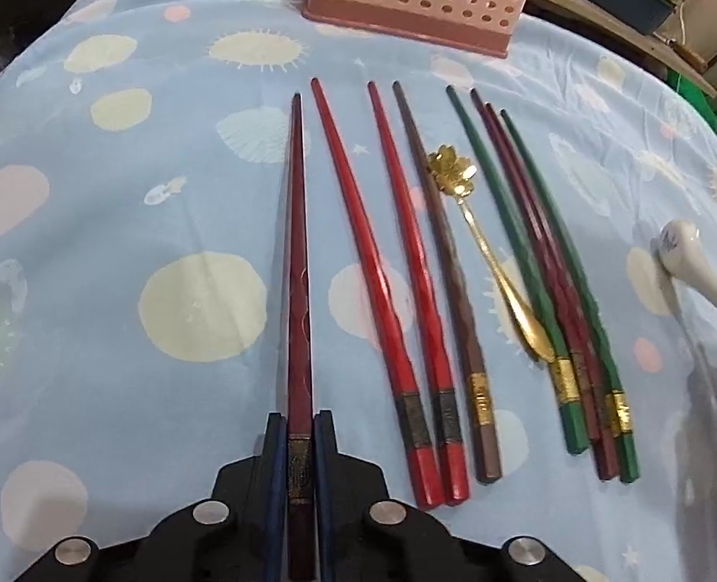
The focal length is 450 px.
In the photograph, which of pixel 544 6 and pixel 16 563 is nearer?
pixel 16 563

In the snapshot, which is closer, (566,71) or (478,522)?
(478,522)

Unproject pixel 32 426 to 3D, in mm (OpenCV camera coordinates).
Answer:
(-102, 43, 111)

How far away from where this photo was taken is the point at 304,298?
0.528 ft

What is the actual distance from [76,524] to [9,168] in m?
0.173

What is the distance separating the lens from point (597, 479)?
152 mm

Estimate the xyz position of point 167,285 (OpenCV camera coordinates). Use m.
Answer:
(-0.070, -0.002, 0.155)

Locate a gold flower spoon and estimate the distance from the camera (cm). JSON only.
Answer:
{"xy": [489, 250], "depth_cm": 20.5}

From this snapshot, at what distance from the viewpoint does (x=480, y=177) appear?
236mm

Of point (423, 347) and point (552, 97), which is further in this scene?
point (552, 97)

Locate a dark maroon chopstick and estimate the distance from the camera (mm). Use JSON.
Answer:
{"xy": [296, 271], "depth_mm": 167}

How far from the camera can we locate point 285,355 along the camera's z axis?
0.152 meters

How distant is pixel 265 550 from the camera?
0.213ft

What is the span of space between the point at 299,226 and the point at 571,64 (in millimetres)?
385

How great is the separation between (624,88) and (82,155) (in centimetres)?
49.6

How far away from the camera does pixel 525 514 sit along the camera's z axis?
5.45 inches

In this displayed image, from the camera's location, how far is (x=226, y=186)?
0.619ft

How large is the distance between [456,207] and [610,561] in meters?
0.174

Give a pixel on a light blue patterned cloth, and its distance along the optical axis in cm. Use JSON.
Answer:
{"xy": [78, 287], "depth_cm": 14.4}

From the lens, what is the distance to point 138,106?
20.9cm
